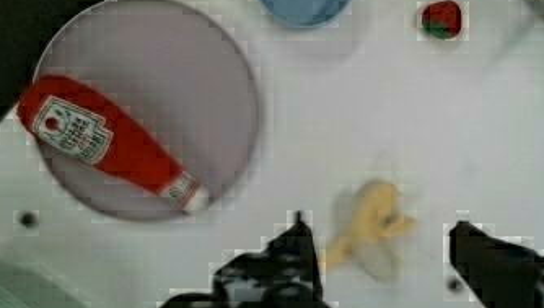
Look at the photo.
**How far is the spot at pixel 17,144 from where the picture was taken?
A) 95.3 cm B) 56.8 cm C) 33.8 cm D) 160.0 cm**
B

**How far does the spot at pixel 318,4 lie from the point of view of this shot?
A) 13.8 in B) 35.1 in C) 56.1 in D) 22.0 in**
D

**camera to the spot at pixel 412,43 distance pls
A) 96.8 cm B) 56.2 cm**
B

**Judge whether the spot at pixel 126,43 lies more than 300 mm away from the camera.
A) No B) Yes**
B

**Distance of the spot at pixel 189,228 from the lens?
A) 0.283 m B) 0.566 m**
B

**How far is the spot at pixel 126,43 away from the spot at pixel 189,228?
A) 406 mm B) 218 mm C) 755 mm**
B

